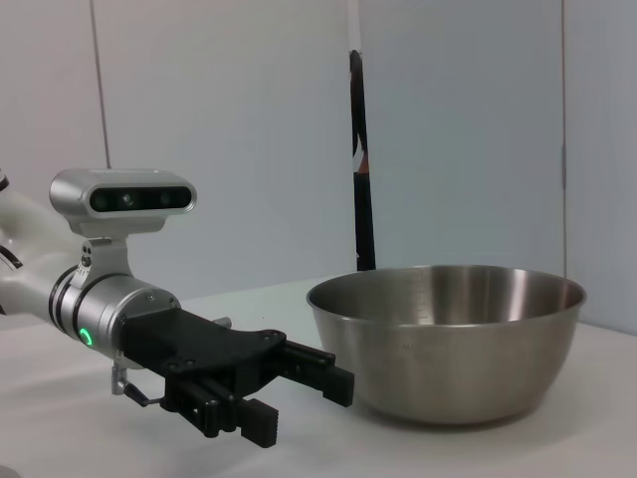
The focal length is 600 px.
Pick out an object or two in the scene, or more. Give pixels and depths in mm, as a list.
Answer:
- bowl (445, 340): 402 mm

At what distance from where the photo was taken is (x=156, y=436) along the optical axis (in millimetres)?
466

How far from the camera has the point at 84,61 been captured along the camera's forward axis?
0.809m

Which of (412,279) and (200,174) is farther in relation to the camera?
(200,174)

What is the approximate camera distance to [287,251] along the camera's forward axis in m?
1.002

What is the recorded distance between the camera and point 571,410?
477mm

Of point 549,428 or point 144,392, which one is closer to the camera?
point 549,428

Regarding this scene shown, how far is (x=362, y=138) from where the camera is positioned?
3.483 feet

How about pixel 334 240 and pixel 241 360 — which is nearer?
pixel 241 360

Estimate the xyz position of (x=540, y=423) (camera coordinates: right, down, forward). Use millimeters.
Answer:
(162, 137, 456)

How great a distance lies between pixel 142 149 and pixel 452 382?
610 millimetres

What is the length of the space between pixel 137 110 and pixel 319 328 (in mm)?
519

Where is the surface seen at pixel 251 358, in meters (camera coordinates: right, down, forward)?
(-0.042, 0.067, 0.342)

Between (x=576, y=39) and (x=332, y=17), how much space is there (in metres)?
0.448

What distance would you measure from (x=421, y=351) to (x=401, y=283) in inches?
7.25

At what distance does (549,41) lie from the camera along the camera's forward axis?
2.230 ft

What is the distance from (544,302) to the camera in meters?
0.512

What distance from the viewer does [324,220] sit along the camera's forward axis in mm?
1029
